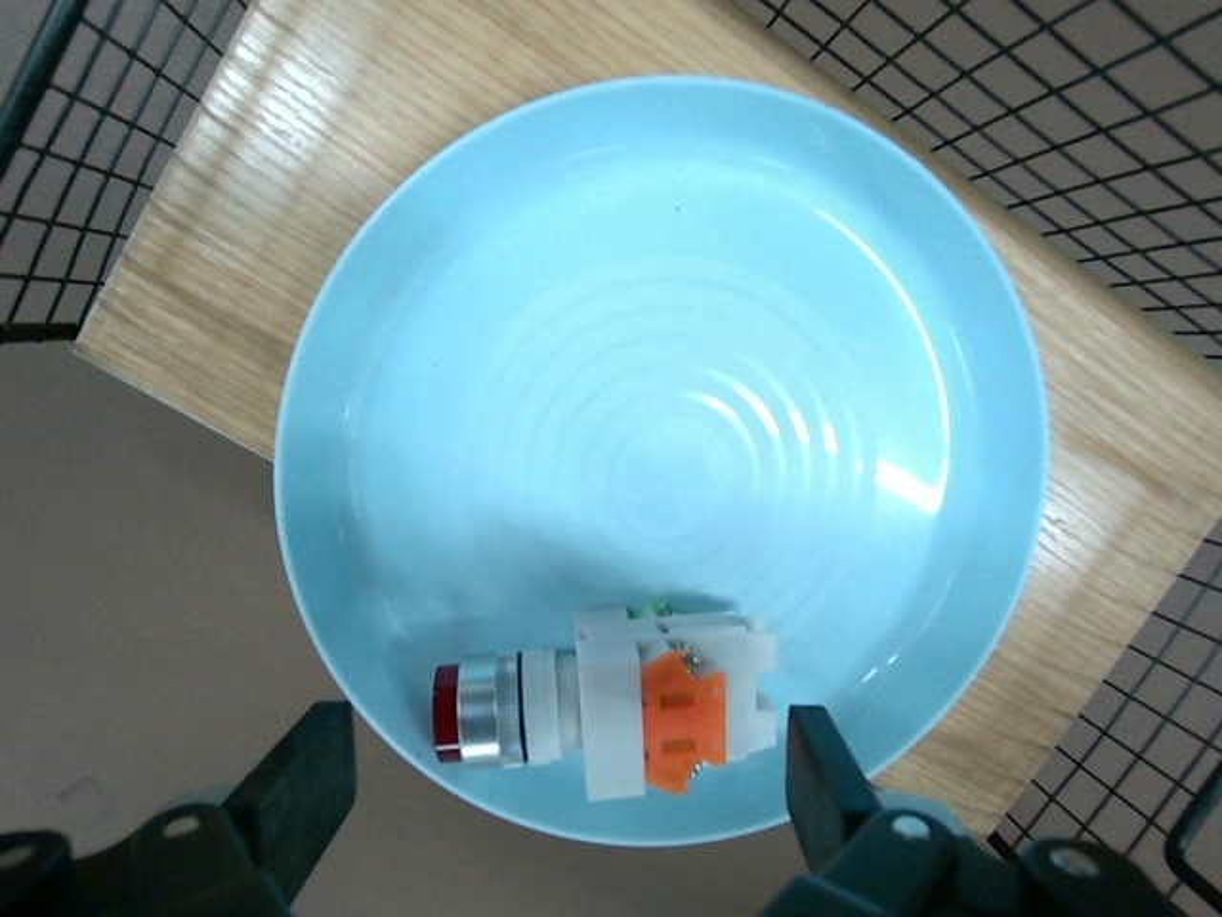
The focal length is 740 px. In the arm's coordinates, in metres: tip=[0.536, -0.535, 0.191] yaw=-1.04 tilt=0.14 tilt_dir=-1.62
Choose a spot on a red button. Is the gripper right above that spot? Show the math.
Red button: at (611, 703)
Where the gripper would land: (568, 728)
Error right in the picture ≈ 0.010 m
Error up in the picture ≈ 0.007 m
Picture right, in the arm's axes = (cos(yaw), sin(yaw)) = (cos(-1.04), sin(-1.04)) = (0.506, -0.862)
Picture up, in the arm's axes = (-sin(yaw), cos(yaw)) = (0.862, 0.506)
Move = error right × picture right + error up × picture up = 0.010 × (0.506, -0.862) + 0.007 × (0.862, 0.506) = (0.011, -0.005) m
Target = tip + move = (0.536, -0.535) + (0.011, -0.005) = (0.547, -0.540) m
Length of the move = √(0.011² + (-0.005)²) = 0.012 m
Lined up (within 0.02 m)? 0.012 < 0.02, so yes
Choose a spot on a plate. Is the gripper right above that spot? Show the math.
Plate: at (764, 344)
Where the gripper would land: (568, 728)
Error right in the picture ≈ 0.054 m
Error up in the picture ≈ 0.086 m
Picture right, in the arm's axes = (cos(yaw), sin(yaw)) = (cos(-1.04), sin(-1.04)) = (0.506, -0.862)
Picture up, in the arm's axes = (-sin(yaw), cos(yaw)) = (0.862, 0.506)
Move = error right × picture right + error up × picture up = 0.054 × (0.506, -0.862) + 0.086 × (0.862, 0.506) = (0.101, -0.003) m
Target = tip + move = (0.536, -0.535) + (0.101, -0.003) = (0.637, -0.538) m
Length of the move = √(0.101² + (-0.003)²) = 0.101 m
Lined up (within 0.02 m)? 0.101 ≥ 0.02, so no
